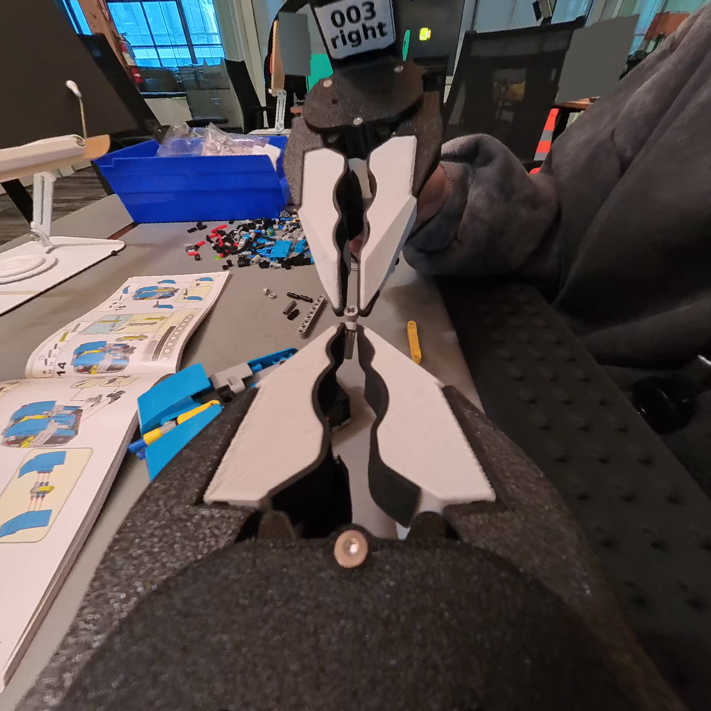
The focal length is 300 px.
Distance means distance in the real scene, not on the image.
What is the distance between the spot at (703,374) and the spot at (159,92), measured point to point? Round it. Answer in a sentence. Going straight from the spot at (703,374) to the spot at (159,92) covers 600 cm.
Need depth of the spot at (495,441) from the camera. Round it. Tell me briefly. The spot at (495,441) sits 8 cm from the camera.
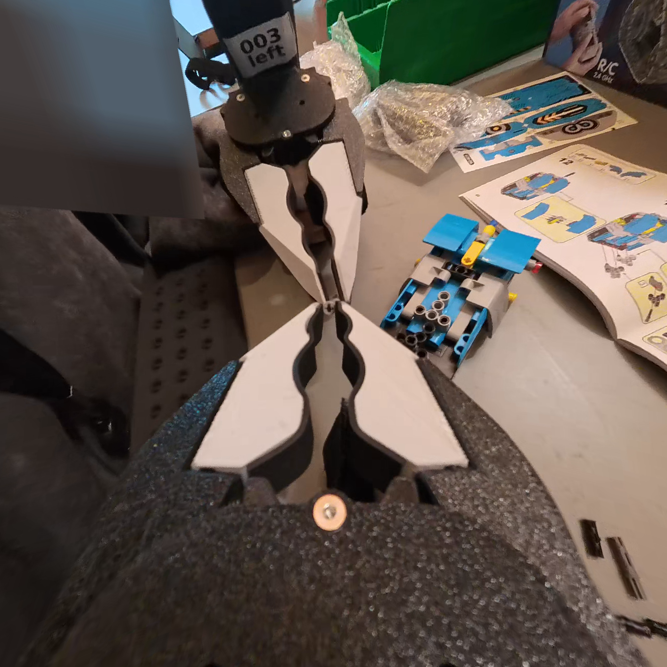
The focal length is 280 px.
What is the distance between the spot at (315,26) and the spot at (515,460), measured point to point? Round it. Answer in a sentence. Going straight from the spot at (315,26) to the spot at (515,460) covers 88 cm.
Need depth of the spot at (395,461) from the camera. Round it. Tell me briefly. The spot at (395,461) sits 6 cm from the camera.
